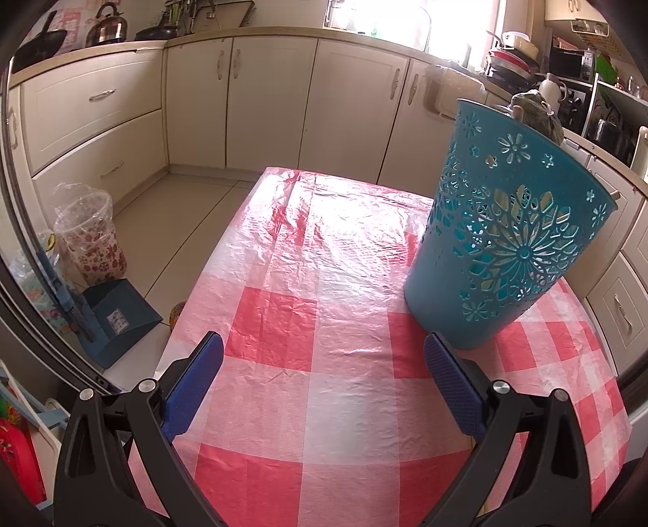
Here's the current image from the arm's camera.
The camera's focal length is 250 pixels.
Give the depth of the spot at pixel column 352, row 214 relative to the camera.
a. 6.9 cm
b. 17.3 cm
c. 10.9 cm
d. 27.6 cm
d.
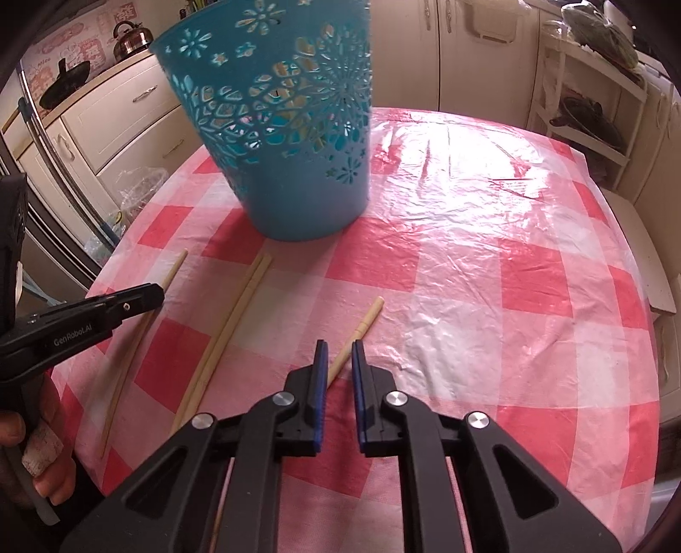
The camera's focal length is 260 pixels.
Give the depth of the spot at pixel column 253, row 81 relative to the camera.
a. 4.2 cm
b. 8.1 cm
b.
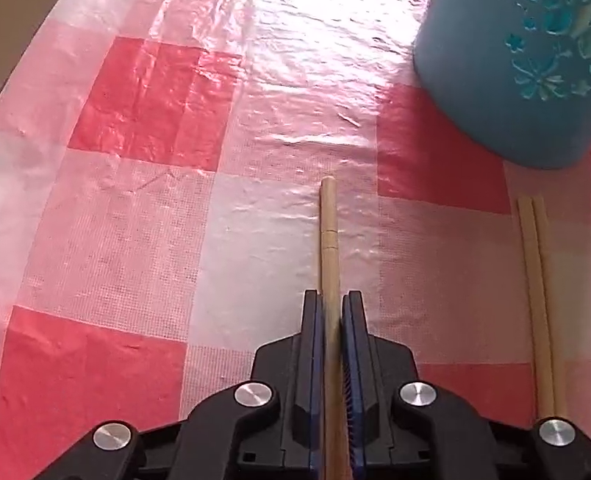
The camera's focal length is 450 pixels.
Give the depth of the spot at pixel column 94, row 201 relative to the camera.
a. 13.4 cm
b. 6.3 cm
a.
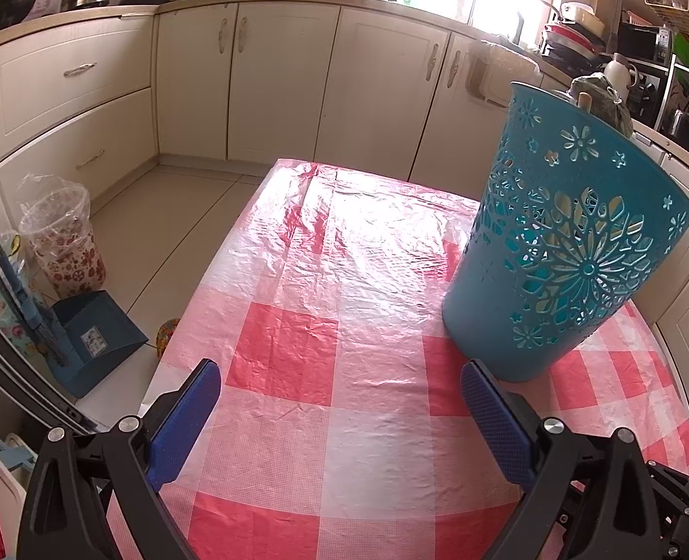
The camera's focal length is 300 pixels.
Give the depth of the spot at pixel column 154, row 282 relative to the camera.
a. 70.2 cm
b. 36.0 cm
a.
